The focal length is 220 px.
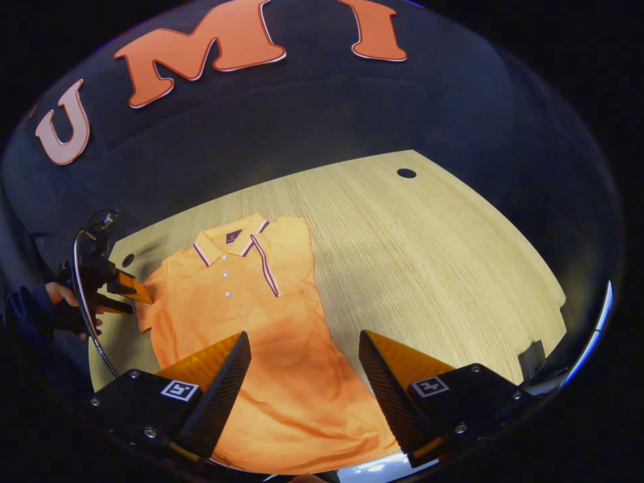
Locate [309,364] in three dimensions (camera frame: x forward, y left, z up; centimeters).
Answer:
(23.4, 1.1, -17.8)

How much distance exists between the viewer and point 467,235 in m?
0.351

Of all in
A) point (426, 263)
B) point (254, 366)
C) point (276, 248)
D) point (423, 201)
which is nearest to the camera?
point (254, 366)

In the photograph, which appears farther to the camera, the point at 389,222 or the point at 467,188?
the point at 467,188

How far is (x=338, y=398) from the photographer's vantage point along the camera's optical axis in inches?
7.69

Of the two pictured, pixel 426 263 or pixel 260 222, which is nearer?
pixel 426 263

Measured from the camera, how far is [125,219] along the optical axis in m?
0.466

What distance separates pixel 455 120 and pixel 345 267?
67.7 cm

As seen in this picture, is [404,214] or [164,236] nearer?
[404,214]

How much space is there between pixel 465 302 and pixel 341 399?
23.5 cm

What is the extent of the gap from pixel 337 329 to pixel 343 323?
0.014 m

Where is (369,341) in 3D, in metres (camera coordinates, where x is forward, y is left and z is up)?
(0.127, -0.034, -0.075)

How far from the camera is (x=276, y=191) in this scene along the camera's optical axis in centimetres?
53.5

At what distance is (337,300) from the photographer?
30.4cm

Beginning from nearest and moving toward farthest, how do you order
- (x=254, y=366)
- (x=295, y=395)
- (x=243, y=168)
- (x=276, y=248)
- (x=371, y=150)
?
(x=295, y=395) → (x=254, y=366) → (x=276, y=248) → (x=243, y=168) → (x=371, y=150)

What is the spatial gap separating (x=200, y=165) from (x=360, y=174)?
417 mm

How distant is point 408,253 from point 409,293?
0.271 ft

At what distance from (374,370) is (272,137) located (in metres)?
0.535

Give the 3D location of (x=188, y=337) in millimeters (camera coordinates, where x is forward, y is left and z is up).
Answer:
(259, 206, -173)

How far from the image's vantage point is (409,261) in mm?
334

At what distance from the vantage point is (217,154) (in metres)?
0.443

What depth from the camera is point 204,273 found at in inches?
14.33

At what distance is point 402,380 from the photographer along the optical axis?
77mm
